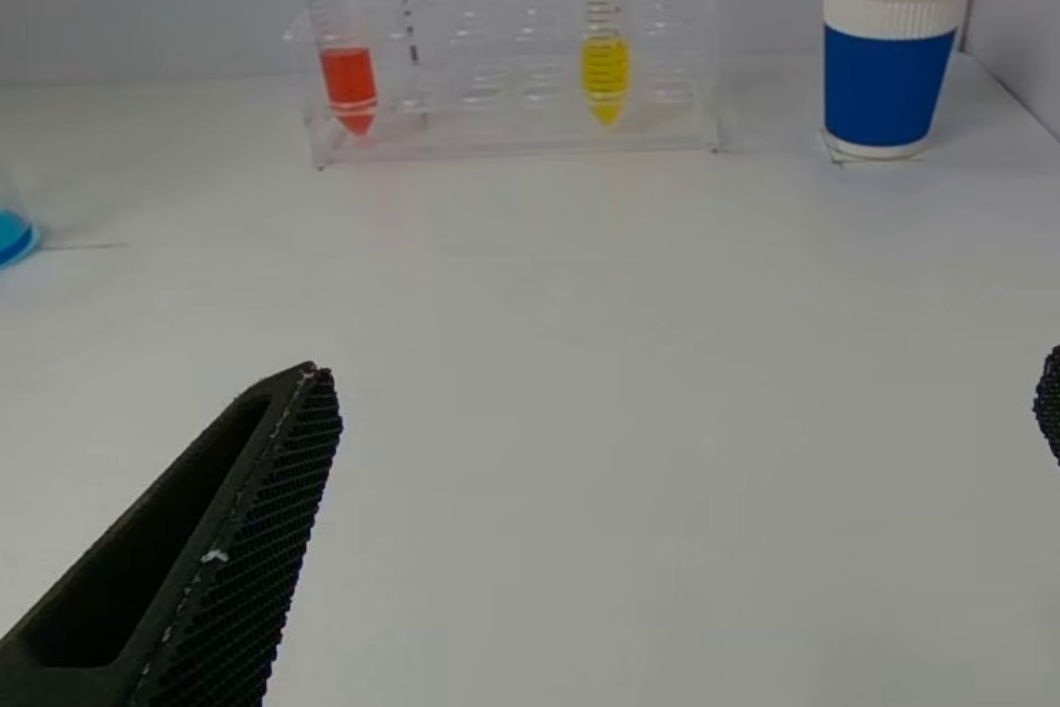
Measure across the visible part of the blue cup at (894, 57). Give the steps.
True span ≈ 6.2 cm
Edge pixels: (825, 57), (948, 57)
Span in the image = 948 − 825 = 123 px
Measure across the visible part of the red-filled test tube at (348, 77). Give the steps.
True span ≈ 4.9 cm
Edge pixels: (343, 46), (358, 136)
Span in the image = √((358 − 343)² + (136 − 46)²) = 91 px
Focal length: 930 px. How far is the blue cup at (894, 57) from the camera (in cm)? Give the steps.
Distance from the camera = focal length × true span / span in the image = 930 × 6.2 / 123 = 46.9 cm
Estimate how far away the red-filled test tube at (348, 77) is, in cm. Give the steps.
Distance from the camera = focal length × true span / span in the image = 930 × 4.9 / 91 = 50.1 cm
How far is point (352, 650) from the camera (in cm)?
26.3
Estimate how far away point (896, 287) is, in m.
0.411
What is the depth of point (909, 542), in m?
0.289
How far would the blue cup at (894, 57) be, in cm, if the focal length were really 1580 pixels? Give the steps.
Distance from the camera = focal length × true span / span in the image = 1580 × 6.2 / 123 = 79.6 cm
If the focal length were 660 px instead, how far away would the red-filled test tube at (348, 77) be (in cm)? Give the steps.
Distance from the camera = focal length × true span / span in the image = 660 × 4.9 / 91 = 35.5 cm
